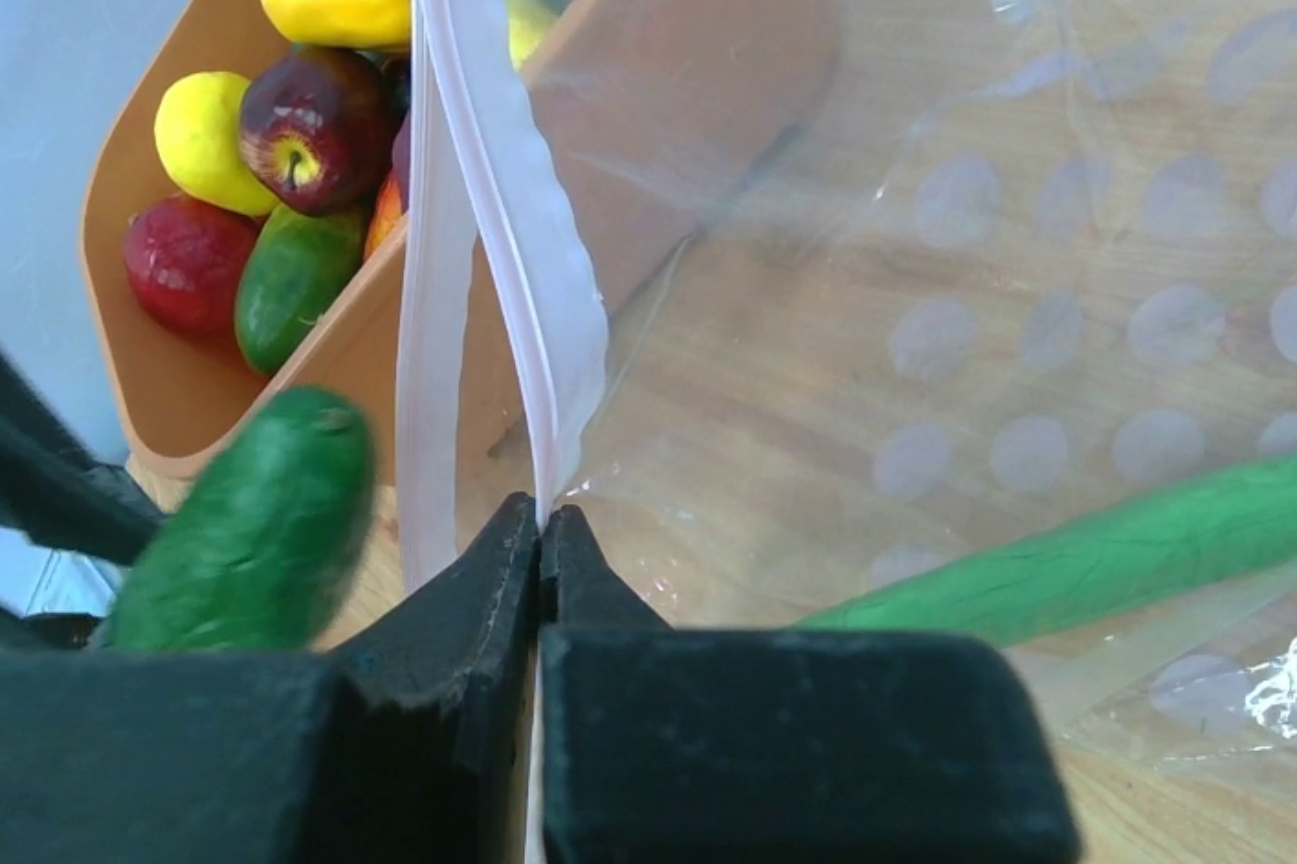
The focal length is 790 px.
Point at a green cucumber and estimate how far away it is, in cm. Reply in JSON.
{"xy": [241, 575], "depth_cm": 13.0}
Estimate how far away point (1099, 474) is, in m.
0.286
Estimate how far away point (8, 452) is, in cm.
17.8
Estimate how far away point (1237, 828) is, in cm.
24.5
